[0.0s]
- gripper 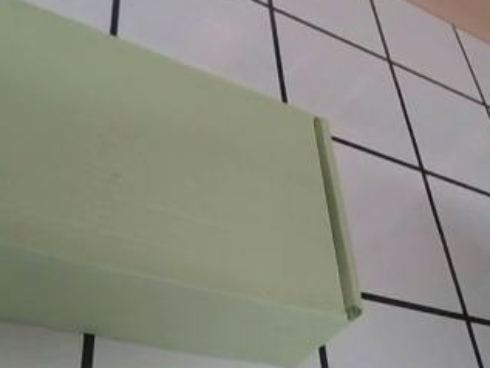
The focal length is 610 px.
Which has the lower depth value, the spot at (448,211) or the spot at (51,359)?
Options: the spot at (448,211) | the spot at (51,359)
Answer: the spot at (51,359)
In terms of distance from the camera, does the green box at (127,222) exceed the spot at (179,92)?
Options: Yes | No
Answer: No
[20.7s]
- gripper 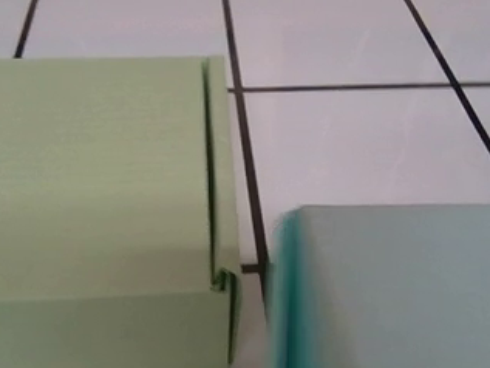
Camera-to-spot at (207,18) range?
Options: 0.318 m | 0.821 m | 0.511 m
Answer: 0.318 m
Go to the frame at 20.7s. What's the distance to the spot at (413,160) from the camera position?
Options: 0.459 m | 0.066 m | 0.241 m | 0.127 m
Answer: 0.241 m
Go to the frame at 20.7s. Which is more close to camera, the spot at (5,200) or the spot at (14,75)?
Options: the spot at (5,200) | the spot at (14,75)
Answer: the spot at (5,200)
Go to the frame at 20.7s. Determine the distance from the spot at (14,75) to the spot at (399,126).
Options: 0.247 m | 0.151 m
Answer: 0.151 m
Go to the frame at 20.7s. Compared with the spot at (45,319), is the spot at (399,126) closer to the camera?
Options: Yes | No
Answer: No
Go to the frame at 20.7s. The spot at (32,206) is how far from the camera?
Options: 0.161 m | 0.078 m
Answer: 0.161 m
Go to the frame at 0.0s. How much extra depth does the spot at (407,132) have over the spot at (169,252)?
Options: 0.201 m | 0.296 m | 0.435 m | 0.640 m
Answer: 0.201 m
